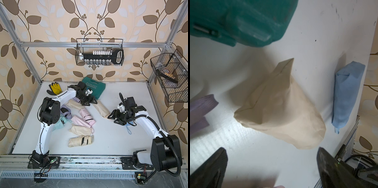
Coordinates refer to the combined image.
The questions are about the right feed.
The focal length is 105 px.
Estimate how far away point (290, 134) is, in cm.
12.3
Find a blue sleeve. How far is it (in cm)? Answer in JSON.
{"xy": [347, 94], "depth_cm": 25.0}
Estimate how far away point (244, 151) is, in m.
0.136
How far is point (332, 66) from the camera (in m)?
0.236
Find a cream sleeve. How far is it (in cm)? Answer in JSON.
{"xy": [281, 110], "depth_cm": 9.8}
